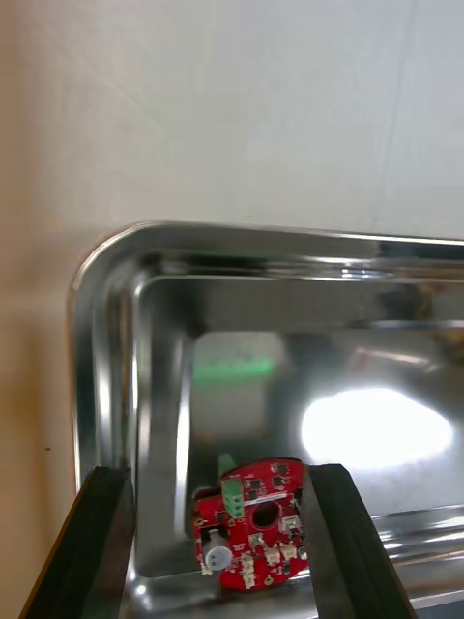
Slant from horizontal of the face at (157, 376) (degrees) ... 1°
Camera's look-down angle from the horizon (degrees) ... 67°
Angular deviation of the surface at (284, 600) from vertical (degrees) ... 26°
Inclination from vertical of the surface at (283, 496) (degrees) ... 82°
